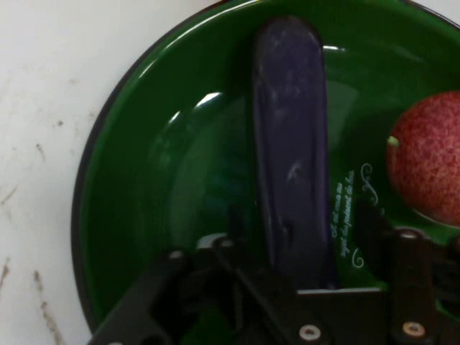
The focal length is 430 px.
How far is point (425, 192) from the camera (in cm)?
17.9
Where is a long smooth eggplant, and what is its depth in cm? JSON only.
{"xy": [290, 144], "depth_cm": 18.3}
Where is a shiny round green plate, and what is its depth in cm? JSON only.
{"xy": [144, 180], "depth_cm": 21.7}
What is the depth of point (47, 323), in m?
0.213
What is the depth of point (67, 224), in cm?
22.3
